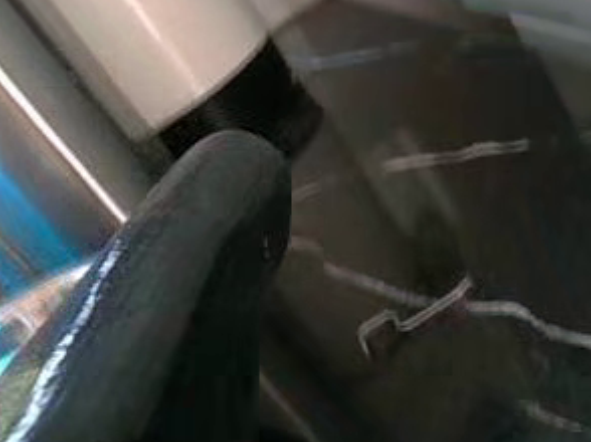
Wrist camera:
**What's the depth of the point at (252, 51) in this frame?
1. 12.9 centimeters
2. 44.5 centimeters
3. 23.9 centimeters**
2

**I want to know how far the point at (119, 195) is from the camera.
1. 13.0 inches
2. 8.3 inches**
1

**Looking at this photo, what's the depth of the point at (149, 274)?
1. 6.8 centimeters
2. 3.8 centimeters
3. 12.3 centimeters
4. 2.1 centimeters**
1

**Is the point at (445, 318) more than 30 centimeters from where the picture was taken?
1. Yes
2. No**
2

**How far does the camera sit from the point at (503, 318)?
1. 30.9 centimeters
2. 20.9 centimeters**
2

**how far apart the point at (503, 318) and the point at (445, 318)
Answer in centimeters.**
1.9 centimeters

